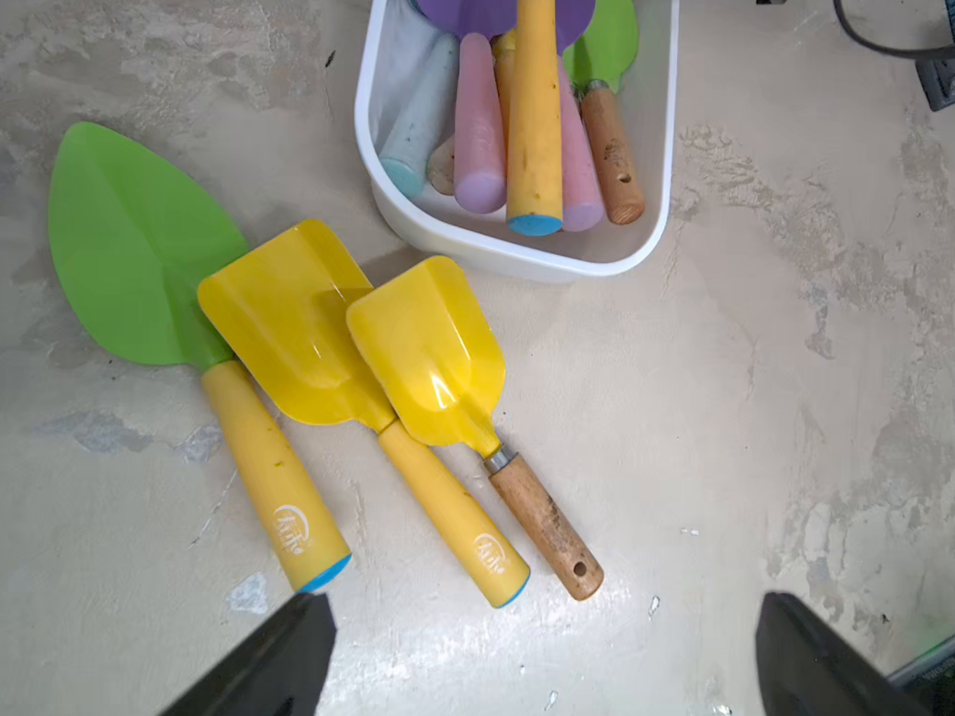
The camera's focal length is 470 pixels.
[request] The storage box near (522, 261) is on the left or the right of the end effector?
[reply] The answer is left.
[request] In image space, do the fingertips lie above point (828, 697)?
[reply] Yes.
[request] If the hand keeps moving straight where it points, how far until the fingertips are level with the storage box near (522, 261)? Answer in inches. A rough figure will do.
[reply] Around 6in forward.
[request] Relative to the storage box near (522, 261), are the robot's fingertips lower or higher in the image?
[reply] The robot's fingertips are lower in the image.
